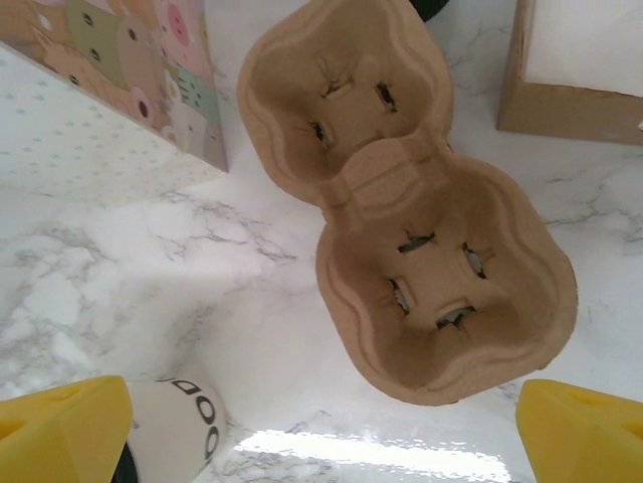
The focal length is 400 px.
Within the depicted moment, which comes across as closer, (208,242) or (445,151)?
(445,151)

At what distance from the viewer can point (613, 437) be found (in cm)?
6.4

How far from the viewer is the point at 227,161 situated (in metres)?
0.29

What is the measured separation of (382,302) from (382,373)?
38 millimetres

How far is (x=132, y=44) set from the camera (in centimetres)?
20.9

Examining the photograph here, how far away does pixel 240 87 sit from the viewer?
220 mm

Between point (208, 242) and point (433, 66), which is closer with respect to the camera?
point (433, 66)

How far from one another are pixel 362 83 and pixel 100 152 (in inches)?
6.09

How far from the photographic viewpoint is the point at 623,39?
207mm

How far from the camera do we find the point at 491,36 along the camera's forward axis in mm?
250

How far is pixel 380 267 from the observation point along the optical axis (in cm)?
22.4

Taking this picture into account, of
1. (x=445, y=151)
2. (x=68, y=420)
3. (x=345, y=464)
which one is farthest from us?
(x=345, y=464)

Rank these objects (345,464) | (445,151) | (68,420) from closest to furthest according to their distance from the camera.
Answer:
(68,420) → (445,151) → (345,464)

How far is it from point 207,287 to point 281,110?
5.41 inches

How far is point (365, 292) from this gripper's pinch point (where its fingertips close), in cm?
10.9

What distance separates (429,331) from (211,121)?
204mm

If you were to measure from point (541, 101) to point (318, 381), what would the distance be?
0.21 m

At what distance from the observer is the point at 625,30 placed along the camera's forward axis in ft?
0.68

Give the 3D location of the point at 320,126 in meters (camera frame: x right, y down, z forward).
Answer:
(0.000, -0.073, 0.244)

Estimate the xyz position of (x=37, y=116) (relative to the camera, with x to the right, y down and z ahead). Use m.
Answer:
(-0.124, -0.056, 0.172)

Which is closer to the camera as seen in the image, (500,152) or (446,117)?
(446,117)

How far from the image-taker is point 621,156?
0.22m

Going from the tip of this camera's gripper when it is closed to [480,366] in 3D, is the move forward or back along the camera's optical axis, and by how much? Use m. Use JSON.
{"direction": "forward", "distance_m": 0.078}

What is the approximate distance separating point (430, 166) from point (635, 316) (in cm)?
14.6

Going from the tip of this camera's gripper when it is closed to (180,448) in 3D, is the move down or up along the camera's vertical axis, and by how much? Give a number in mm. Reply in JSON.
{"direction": "down", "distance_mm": 74}

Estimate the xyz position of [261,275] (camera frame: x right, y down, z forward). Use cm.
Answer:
(-4.2, 2.1, 27.7)

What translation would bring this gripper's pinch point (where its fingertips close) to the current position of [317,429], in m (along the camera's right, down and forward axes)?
(-0.003, 0.084, 0.163)
